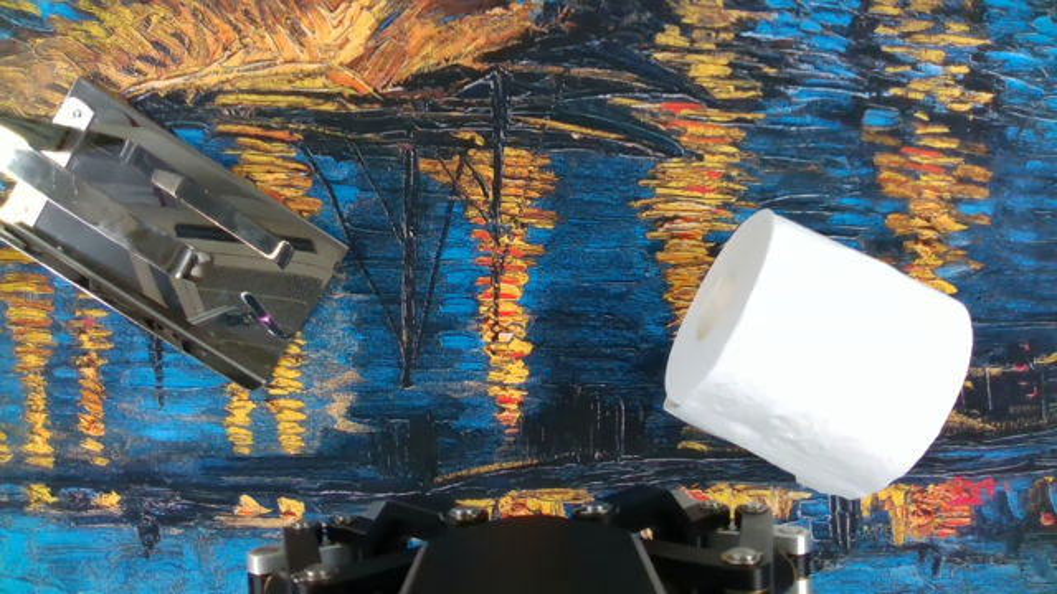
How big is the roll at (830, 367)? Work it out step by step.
Physical size ≈ 14.1 cm
Edges: (693, 299), (943, 423)
Apparent size = √((943 - 693)² + (423 - 299)²) = 279 px
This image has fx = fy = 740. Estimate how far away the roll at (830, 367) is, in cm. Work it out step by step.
Distance from the camera = focal length · physical size / apparent size = 740 · 14.1 / 279 = 37.4 cm
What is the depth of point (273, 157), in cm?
44.7
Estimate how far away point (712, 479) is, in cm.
45.3
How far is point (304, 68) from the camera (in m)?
0.445
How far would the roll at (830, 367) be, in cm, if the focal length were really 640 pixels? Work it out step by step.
Distance from the camera = focal length · physical size / apparent size = 640 · 14.1 / 279 = 32.3 cm
